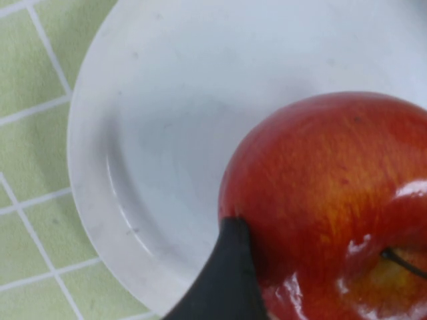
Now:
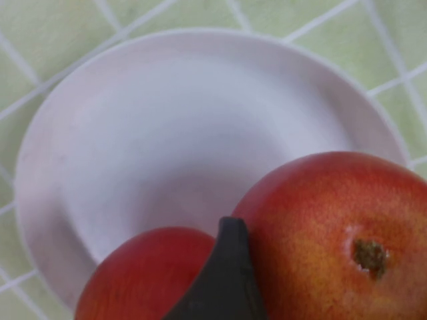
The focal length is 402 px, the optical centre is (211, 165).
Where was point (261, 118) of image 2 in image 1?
[381, 53]
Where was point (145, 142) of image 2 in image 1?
[238, 55]
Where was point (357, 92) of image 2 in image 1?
out of view
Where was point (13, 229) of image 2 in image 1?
[44, 134]
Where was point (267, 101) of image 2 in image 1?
[393, 33]
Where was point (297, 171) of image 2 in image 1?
moved
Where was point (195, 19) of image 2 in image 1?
out of view
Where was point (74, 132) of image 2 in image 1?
[160, 23]
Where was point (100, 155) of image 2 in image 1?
[180, 61]
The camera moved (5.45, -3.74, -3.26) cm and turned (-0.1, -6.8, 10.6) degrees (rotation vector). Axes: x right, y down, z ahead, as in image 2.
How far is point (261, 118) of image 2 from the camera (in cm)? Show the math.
In image 1: (381, 53)
Lens distortion: small
With the camera's turn undone = (381, 53) rotated by (0.1, 6.8, -10.6) degrees = (415, 10)
Disparity in x = 415 - 261 = 154 px
Pixels from centre = 415 - 211 = 204 px
Depth = (focal length · move right - pixels from centre · move ahead) / disparity = (402 · 5.45 - 204 · (-3.26)) / 154 = (2190.9 - (-665.04)) / 154 = 2855.94 / 154 = 18.5 cm
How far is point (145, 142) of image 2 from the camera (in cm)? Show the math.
In image 1: (238, 55)
Lens distortion: small
With the camera's turn undone = (238, 55) rotated by (0.1, 6.8, -10.6) degrees = (265, 45)
Disparity in x = 265 - 145 = 120 px
Pixels from centre = 265 - 211 = 54 px
Depth = (focal length · move right - pixels from centre · move ahead) / disparity = (402 · 5.45 - 54 · (-3.26)) / 120 = (2190.9 - (-176.04)) / 120 = 2366.94 / 120 = 19.7 cm
